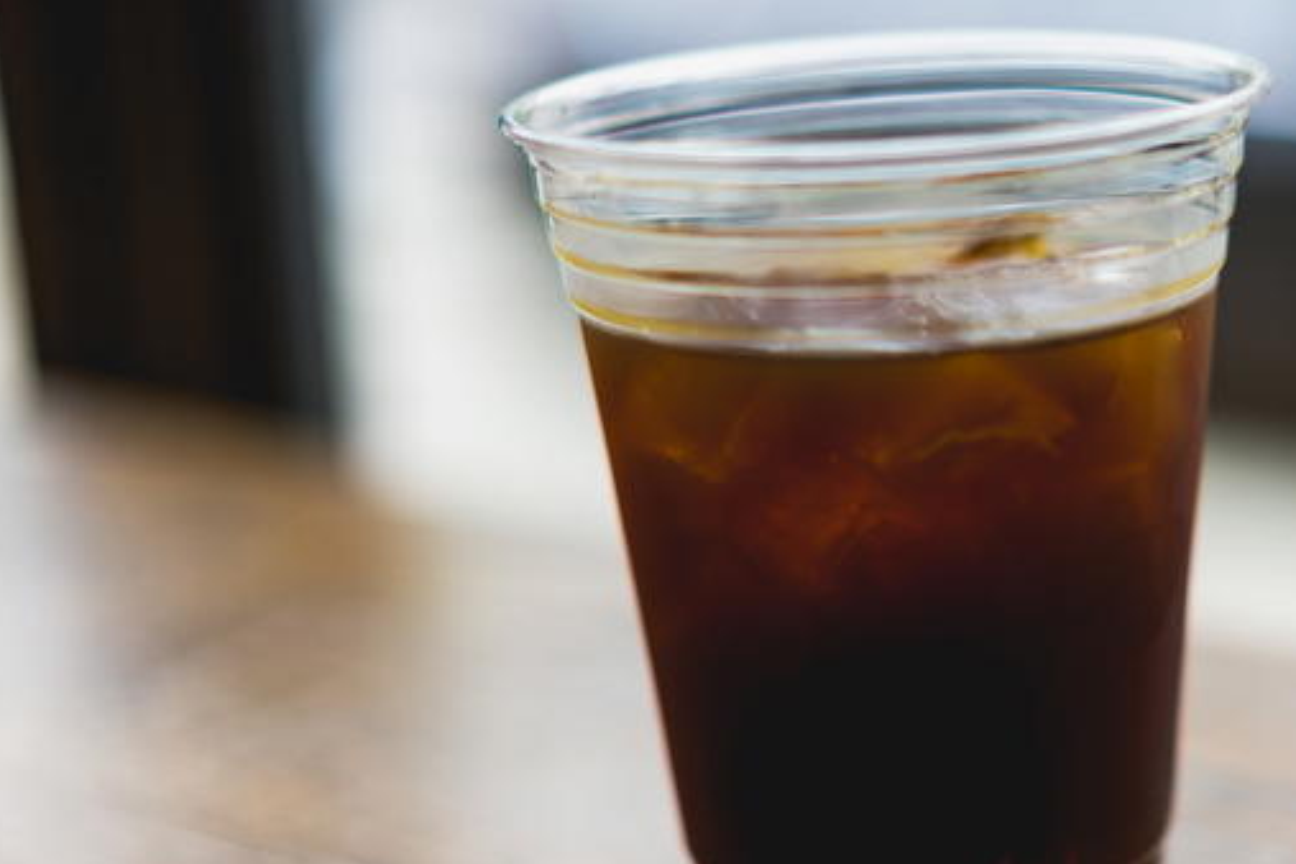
**For this photo, is the cup rim near <885, 62> or the clear plastic cup near <908, 463> closer to the camera?**
It looks like the clear plastic cup is nearer.

**Is it more than 30 cm from the camera to point <1110, 775>?**
yes

**closer one? point <906, 54> / point <1126, 177>**
The nearer one is point <1126, 177>.

**Estimate the camera's range to point <709, 405>.**
The depth is 42.8 cm.

**Distance, the cup rim near <885, 62> to point <1126, 177>?**
Somewhere around 8.2 cm.

**Work out how far point <1110, 775> is from the clear plastic cup near <908, 463>.**
About 5.2 cm, straight-line.

**Estimate the distance that separates point <709, 405> and point <906, 54>.**
Estimated: 8.3 cm.

